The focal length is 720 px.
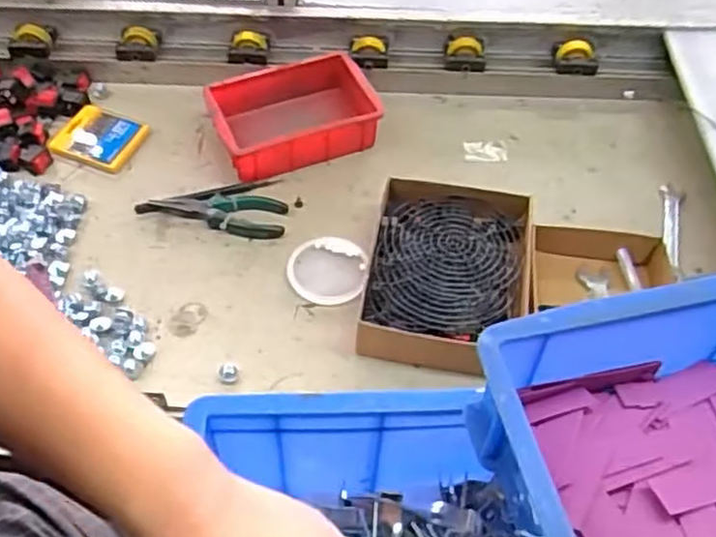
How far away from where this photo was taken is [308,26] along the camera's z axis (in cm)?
97.2

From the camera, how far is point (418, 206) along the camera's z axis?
802 mm

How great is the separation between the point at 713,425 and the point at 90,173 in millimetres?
728

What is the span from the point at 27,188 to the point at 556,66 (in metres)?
0.694

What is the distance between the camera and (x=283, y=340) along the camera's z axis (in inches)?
28.72

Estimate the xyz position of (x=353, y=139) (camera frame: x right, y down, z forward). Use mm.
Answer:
(-6, -159, 884)

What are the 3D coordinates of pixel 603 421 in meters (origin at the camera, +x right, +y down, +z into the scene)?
(0.141, 0.088, 0.419)

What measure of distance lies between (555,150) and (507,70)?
134mm

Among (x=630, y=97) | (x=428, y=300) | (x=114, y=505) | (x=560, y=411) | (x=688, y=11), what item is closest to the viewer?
(x=114, y=505)

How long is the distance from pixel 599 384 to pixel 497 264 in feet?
1.045

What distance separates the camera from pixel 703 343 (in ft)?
1.439

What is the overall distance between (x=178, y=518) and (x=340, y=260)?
526 millimetres

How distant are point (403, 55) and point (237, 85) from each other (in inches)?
9.44

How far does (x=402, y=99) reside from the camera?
974 millimetres

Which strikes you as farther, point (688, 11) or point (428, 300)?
point (688, 11)

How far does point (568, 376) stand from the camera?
0.426m

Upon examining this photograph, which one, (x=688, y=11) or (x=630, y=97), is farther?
(x=688, y=11)

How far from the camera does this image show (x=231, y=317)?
2.471ft

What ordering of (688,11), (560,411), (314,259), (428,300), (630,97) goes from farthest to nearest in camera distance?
(688,11)
(630,97)
(314,259)
(428,300)
(560,411)

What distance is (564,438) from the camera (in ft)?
1.338

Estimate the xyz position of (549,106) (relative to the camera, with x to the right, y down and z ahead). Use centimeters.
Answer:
(25.6, -21.7, 97.5)

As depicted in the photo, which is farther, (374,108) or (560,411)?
(374,108)

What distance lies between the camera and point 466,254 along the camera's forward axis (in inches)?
29.87
